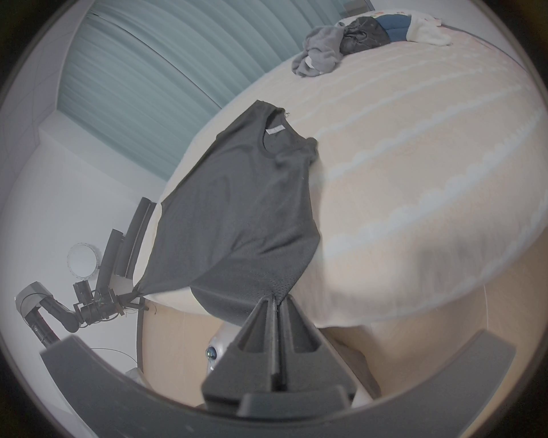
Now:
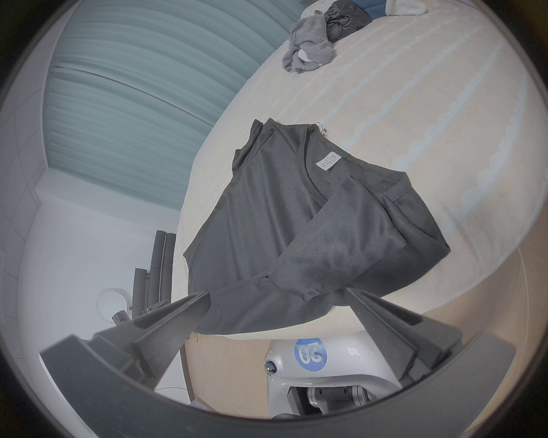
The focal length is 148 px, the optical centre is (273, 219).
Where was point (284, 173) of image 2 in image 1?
[246, 163]
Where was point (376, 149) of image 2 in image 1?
[323, 154]
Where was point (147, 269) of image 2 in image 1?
[123, 233]
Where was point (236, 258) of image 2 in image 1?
[189, 231]
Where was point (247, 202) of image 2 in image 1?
[213, 182]
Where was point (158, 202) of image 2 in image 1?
[150, 169]
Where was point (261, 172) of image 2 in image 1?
[232, 158]
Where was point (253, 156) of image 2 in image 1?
[232, 143]
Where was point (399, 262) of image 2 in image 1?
[295, 259]
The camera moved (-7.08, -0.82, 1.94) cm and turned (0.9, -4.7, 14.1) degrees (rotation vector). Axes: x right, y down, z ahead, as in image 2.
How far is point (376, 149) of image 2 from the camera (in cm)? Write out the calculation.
Match in image 1: (323, 154)
Lens distortion: too large to triangulate
Depth by eye ≈ 14.7 cm
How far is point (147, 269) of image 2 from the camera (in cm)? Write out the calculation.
Match in image 1: (123, 233)
Lens distortion: too large to triangulate
Depth by eye ≈ 170.0 cm
